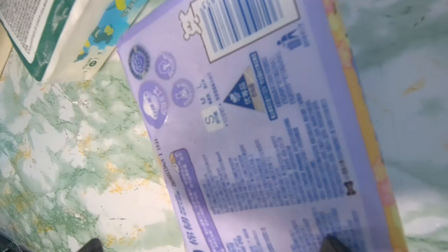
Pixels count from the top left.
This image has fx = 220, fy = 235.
How far to the side of the end effector does the lavender tissue pack seen at (265, 135) lie?
Options: left: 0.023 m | right: 0.023 m
right: 0.023 m

What's the along-axis gap between the gripper tips and the lavender tissue pack seen at (265, 135)?
0.015 m

